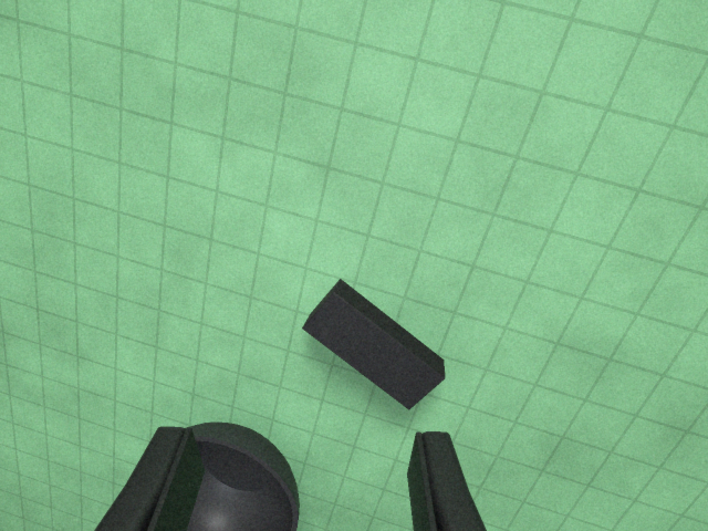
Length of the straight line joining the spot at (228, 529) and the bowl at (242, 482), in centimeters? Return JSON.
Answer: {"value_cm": 2.7}
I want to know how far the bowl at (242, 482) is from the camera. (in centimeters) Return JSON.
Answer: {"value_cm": 25.1}
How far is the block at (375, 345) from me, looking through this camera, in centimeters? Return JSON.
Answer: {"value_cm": 18.6}
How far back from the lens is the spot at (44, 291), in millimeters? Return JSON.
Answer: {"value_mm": 228}
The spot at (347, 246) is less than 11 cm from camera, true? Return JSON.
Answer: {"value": false}
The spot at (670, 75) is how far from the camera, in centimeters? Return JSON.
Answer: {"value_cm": 14.5}
